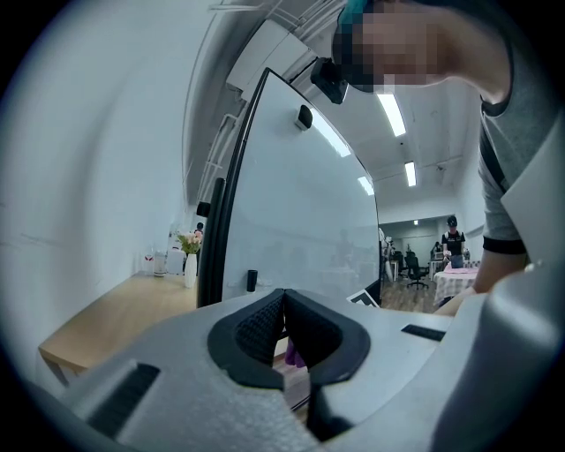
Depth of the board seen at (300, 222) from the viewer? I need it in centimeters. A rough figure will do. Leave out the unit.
35
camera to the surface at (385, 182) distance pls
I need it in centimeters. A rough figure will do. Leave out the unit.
380
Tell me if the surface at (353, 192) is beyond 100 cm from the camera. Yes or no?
No
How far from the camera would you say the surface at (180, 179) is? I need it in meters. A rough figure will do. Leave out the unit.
1.84
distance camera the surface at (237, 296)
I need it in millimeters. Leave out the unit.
216
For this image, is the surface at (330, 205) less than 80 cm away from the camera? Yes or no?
Yes
